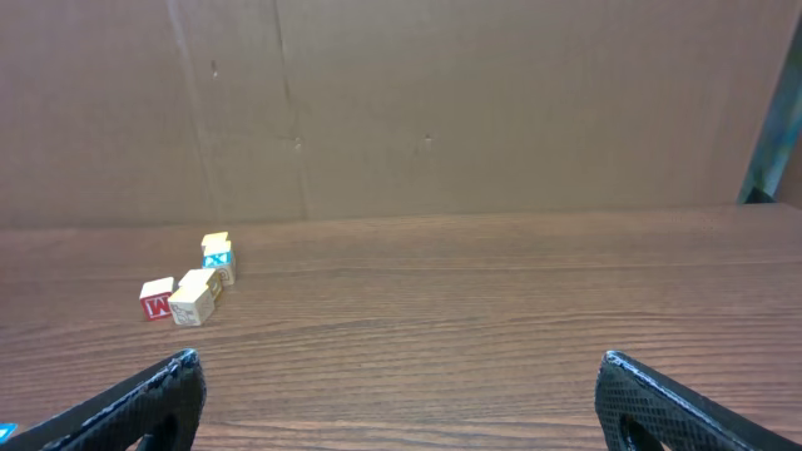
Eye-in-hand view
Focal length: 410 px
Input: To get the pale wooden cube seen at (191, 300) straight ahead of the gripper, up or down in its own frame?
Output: down
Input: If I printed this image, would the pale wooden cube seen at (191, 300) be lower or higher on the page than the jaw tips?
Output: higher
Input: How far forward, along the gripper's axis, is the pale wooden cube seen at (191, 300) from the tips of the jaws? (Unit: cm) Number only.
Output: 26.3
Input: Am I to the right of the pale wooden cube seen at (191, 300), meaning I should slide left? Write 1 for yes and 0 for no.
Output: 1
